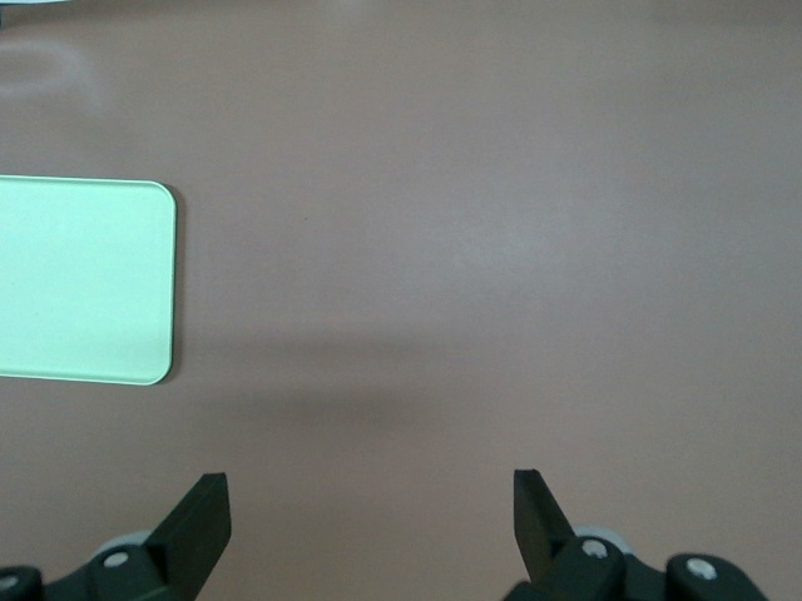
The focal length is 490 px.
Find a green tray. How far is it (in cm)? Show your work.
Location: (88, 244)
Endpoints: (82, 379), (88, 180)
Apparent size = sqrt((88 - 82)^2 + (379 - 180)^2) = 199 px
Actual size ≈ 26.3 cm
Distance from the camera = focal length * actual size / apparent size = 490 * 26.3 / 199 = 64.8 cm
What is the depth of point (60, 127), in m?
0.63
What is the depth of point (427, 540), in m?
0.62
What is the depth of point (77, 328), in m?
0.64
